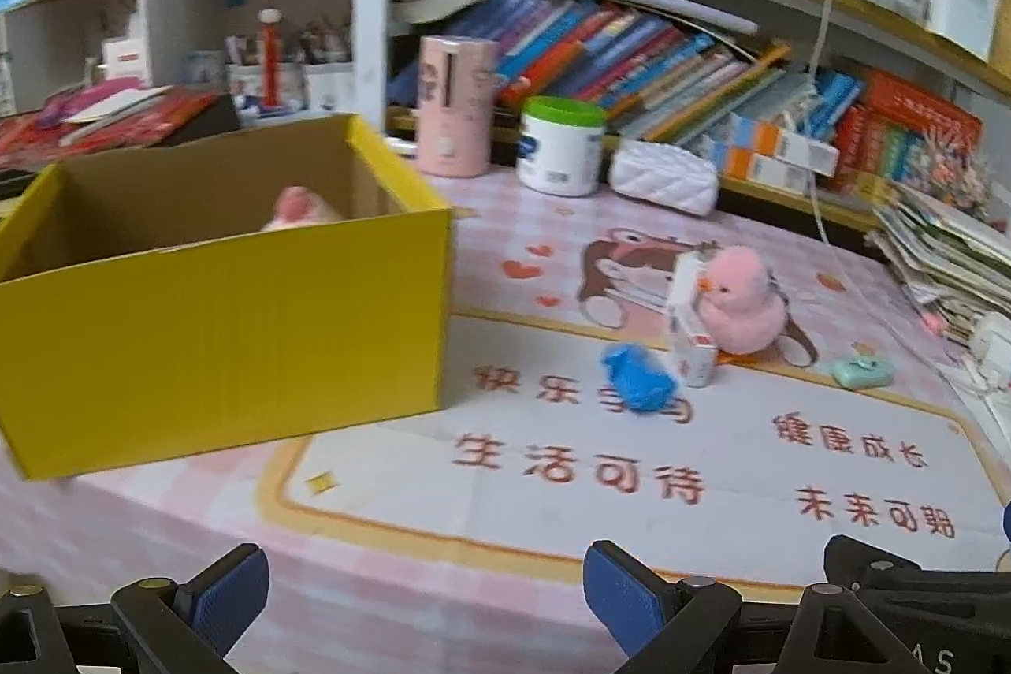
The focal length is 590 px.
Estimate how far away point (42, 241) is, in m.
0.32
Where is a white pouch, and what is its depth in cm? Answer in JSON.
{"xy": [662, 180], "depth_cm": 59.4}
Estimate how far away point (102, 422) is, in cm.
26.4
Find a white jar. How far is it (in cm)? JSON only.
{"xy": [562, 146], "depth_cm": 58.0}
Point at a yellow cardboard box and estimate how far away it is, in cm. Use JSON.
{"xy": [206, 331], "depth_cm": 25.2}
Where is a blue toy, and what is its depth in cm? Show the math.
Pixel: (637, 378)
Edges: (618, 344), (661, 410)
Size in the image = √((661 − 618)² + (410 − 344)²) = 79 px
Real size ≈ 4.8 cm
Depth = focal length × real size / size in the image = 590 × 4.8 / 79 = 35.8 cm
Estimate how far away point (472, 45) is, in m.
0.55
